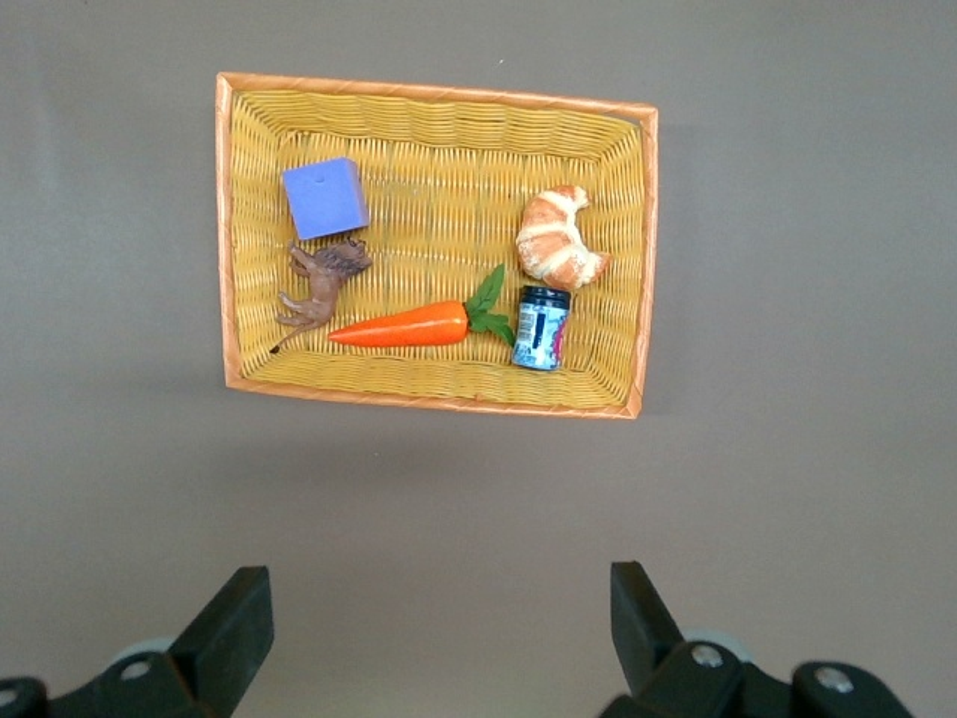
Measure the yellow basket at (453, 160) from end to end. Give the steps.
Actual size ≈ 39.8 cm
Opposite edges: (219, 233), (654, 262)
Size in the image = √((654 - 219)² + (262 - 233)²) = 436 px
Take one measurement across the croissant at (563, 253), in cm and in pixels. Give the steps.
Actual size ≈ 9.6 cm
Opposite edges: (540, 194), (576, 287)
Size in the image = √((576 - 540)² + (287 - 194)²) = 100 px
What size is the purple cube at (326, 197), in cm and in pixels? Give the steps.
Actual size ≈ 6.5 cm
Opposite edges: (291, 206), (361, 189)
Size in the image = √((361 - 291)² + (206 - 189)²) = 72 px
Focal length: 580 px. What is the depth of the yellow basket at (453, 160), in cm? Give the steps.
Distance = focal length × actual size / size in the image = 580 × 39.8 / 436 = 52.9 cm
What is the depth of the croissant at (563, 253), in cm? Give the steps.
Distance = focal length × actual size / size in the image = 580 × 9.6 / 100 = 55.7 cm
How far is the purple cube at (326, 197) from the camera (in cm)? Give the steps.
Distance = focal length × actual size / size in the image = 580 × 6.5 / 72 = 52.4 cm
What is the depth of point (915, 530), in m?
0.629
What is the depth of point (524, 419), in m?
0.611
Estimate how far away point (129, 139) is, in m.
0.575
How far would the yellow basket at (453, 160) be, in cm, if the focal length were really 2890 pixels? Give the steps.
Distance = focal length × actual size / size in the image = 2890 × 39.8 / 436 = 263.8 cm
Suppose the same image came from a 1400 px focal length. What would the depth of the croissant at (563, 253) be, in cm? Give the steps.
Distance = focal length × actual size / size in the image = 1400 × 9.6 / 100 = 134.4 cm
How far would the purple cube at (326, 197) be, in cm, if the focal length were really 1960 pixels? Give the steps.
Distance = focal length × actual size / size in the image = 1960 × 6.5 / 72 = 176.9 cm
